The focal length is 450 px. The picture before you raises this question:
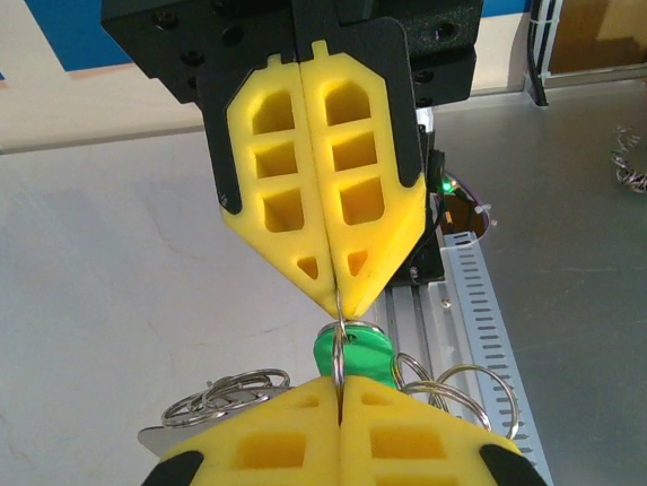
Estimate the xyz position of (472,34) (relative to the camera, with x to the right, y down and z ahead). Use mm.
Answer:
(46, -64, 133)

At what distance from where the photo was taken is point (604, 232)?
1.673 feet

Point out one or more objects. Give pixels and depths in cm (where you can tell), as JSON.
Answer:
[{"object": "green-headed key", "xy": [372, 364]}, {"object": "slotted aluminium rail", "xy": [470, 293], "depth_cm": 48.3}]

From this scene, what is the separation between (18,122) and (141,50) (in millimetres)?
903

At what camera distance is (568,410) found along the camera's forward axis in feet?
1.262

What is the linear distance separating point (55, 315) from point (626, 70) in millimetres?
941

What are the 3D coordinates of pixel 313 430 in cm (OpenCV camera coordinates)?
(-0.2, 3.0, 7.1)

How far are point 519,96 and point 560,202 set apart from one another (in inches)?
10.38

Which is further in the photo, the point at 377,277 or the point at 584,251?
the point at 584,251

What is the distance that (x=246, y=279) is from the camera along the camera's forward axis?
0.547m

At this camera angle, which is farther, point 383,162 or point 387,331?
point 387,331

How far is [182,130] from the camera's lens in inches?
32.66

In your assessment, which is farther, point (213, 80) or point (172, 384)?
point (172, 384)

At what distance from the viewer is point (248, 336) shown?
490 millimetres

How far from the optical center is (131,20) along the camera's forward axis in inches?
4.43

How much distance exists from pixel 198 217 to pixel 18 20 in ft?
1.451

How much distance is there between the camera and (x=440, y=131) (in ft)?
2.278

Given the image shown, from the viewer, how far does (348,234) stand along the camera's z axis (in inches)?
4.15
